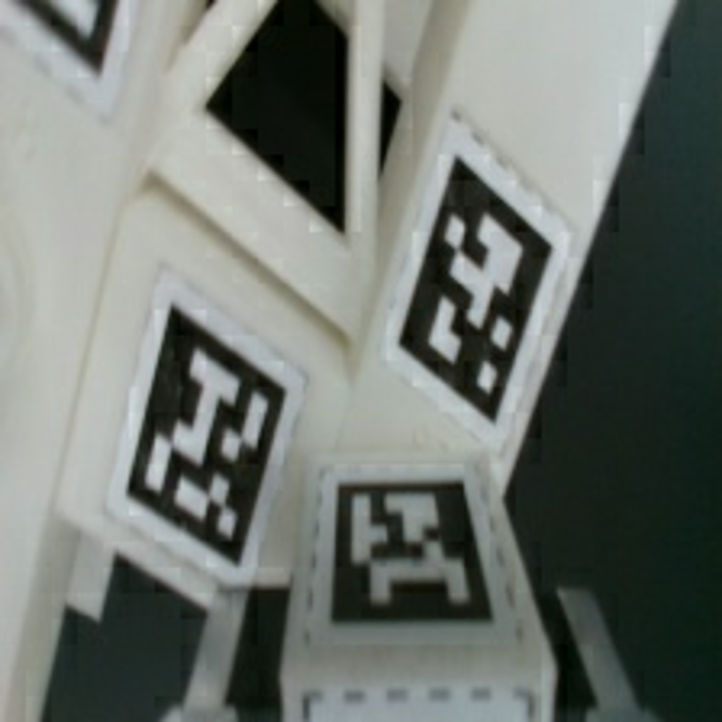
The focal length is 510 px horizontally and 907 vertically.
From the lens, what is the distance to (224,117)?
16.4 centimetres

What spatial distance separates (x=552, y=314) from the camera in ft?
0.319

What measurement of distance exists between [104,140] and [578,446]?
177 mm

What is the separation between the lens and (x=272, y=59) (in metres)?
0.163

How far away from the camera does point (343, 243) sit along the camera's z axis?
10.0 cm

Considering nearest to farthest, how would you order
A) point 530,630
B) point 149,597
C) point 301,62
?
point 530,630, point 301,62, point 149,597

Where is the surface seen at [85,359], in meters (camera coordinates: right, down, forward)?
(-0.047, 0.000, 0.086)

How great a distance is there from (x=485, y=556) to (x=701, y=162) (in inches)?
6.73

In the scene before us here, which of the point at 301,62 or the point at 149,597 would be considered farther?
the point at 149,597

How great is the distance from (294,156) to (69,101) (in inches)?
3.66

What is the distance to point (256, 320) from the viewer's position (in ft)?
0.297

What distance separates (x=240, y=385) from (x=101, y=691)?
147mm

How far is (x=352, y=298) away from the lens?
0.326ft

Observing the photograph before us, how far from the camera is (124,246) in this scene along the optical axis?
3.33 inches

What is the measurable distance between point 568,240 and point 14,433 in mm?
99

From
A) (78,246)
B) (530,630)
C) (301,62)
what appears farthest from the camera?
(301,62)

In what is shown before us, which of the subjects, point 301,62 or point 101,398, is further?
point 301,62

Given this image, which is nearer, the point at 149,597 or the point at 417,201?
the point at 417,201

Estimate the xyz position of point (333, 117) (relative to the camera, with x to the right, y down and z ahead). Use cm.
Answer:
(-1.1, -4.4, 16.8)

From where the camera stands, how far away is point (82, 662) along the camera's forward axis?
19.2 cm

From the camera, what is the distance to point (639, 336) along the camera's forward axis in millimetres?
197

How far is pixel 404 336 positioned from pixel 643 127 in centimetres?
13.6

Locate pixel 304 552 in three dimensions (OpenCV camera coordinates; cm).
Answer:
(-0.8, 1.5, 6.9)
